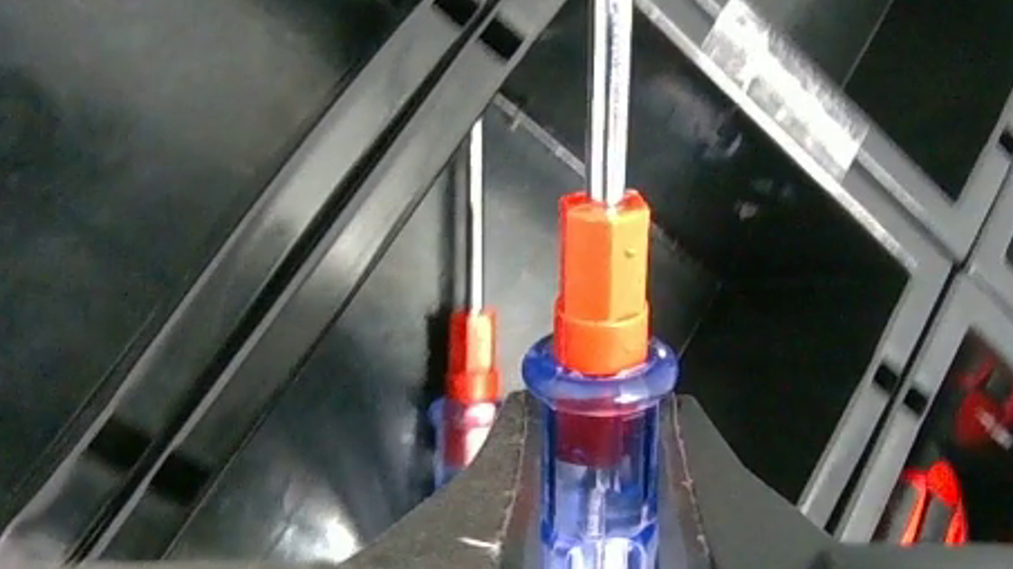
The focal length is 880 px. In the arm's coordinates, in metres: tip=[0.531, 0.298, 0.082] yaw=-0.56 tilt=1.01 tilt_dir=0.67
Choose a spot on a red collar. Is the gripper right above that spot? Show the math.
Red collar: pixel (603, 290)
Spot straight below the gripper: (601, 417)
Error right in the image ≈ -0.012 m
Error up in the image ≈ 0.019 m
Image right, in the arm's axes = (cos(yaw), sin(yaw)) = (cos(-0.56), sin(-0.56)) = (0.847, -0.531)
Image up, in the arm's axes = (-sin(yaw), cos(yaw)) = (0.531, 0.847)
Move = error right * image right + error up * image up = -0.012 * (0.847, -0.531) + 0.019 * (0.531, 0.847) = (0.000, 0.022) m
New position = tip + move = (0.531, 0.298) + (0.000, 0.022) = (0.531, 0.320) m
Distance to move = sqrt(0.000^2 + 0.022^2) = 0.022 m
Lined up (within 0.02 m)? 0.022 >= 0.02, so no
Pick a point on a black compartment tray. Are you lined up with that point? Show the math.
Black compartment tray: pixel (908, 218)
Spot straight below the gripper: (601, 417)
Error right in the image ≈ 0.084 m
Error up in the image ≈ 0.041 m
Image right, in the arm's axes = (cos(yaw), sin(yaw)) = (cos(-0.56), sin(-0.56)) = (0.847, -0.531)
Image up, in the arm's axes = (-sin(yaw), cos(yaw)) = (0.531, 0.847)
Move = error right * image right + error up * image up = 0.084 * (0.847, -0.531) + 0.041 * (0.531, 0.847) = (0.093, -0.010) m
New position = tip + move = (0.531, 0.298) + (0.093, -0.010) = (0.624, 0.288) m
Distance to move = sqrt(0.093^2 + (-0.010)^2) = 0.094 m
Lined up (within 0.02 m)? 0.094 >= 0.02, so no
